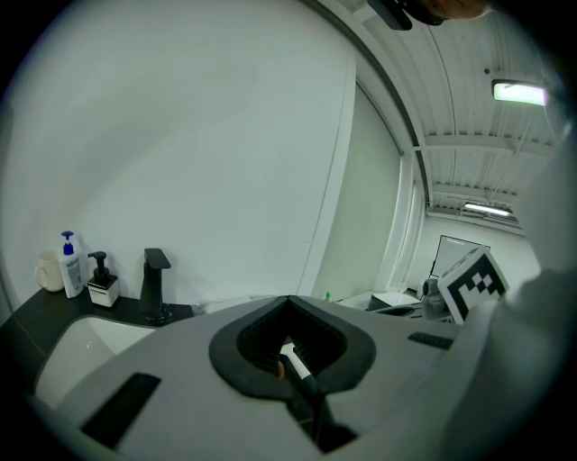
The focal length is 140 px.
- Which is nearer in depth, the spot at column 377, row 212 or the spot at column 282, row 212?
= spot at column 282, row 212
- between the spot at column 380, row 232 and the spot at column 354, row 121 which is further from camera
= spot at column 380, row 232
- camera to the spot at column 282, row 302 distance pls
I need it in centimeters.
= 9.7
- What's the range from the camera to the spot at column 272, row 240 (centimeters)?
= 45.5
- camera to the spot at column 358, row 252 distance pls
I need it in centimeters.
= 107.0
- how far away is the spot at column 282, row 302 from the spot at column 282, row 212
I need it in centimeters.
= 37.6
